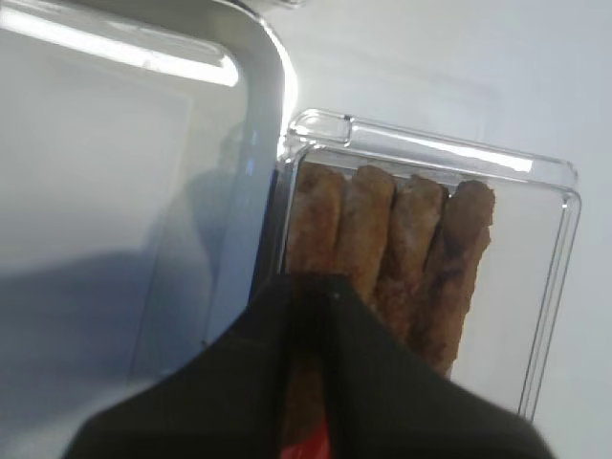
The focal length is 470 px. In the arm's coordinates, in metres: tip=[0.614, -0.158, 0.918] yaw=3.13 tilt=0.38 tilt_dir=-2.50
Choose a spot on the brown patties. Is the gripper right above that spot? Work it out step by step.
Brown patties: pixel (392, 229)
Going straight down, the gripper lands at: (256, 255)
Error right in the picture ≈ 0.042 m
Error up in the picture ≈ 0.014 m
Picture right, in the arm's axes = (cos(yaw), sin(yaw)) = (cos(3.13), sin(3.13)) = (-1.000, 0.012)
Picture up, in the arm's axes = (-sin(yaw), cos(yaw)) = (-0.012, -1.000)
Move = error right * picture right + error up * picture up = 0.042 * (-1.000, 0.012) + 0.014 * (-0.012, -1.000) = (-0.042, -0.013) m
New position = tip + move = (0.614, -0.158) + (-0.042, -0.013) = (0.572, -0.171) m
Distance to move = sqrt((-0.042)^2 + (-0.013)^2) = 0.044 m
Lined up (within 0.02 m)? 0.044 >= 0.02, so no
